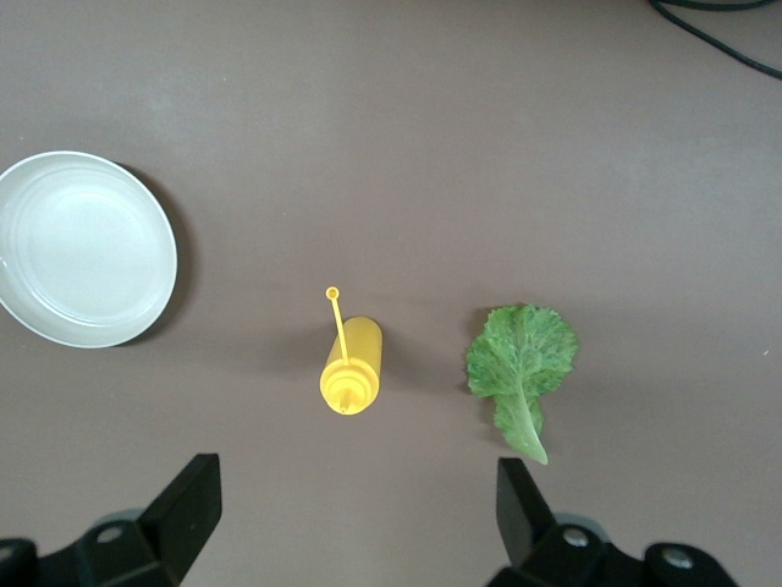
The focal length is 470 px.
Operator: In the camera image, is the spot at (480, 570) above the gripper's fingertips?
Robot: No
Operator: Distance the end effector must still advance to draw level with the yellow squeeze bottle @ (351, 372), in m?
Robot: 0.208 meters
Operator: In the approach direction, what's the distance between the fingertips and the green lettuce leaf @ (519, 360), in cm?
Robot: 33.6 centimeters
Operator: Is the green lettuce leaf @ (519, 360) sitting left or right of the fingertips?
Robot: Right
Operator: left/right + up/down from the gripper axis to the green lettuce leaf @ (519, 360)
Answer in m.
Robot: Right 0.148 meters and down 0.048 meters
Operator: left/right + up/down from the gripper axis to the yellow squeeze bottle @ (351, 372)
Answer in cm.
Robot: Left 2.1 centimeters and down 2.5 centimeters
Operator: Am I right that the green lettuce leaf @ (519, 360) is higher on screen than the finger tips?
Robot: Yes
